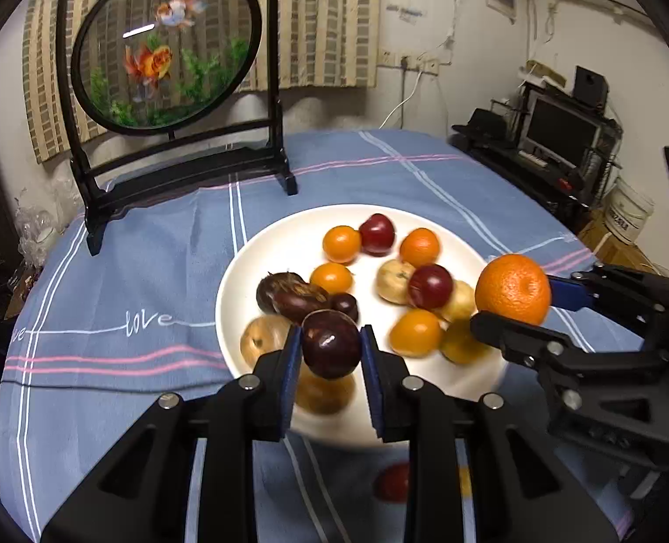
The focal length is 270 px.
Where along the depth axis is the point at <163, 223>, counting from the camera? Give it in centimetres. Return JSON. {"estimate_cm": 32.4}
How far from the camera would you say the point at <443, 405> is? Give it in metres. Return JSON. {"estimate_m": 0.066}
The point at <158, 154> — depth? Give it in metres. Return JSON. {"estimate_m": 0.806}
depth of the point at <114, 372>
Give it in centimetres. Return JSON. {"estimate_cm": 17.1}
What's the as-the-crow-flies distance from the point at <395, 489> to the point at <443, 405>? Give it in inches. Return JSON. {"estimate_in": 4.2}
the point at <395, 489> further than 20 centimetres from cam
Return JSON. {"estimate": false}
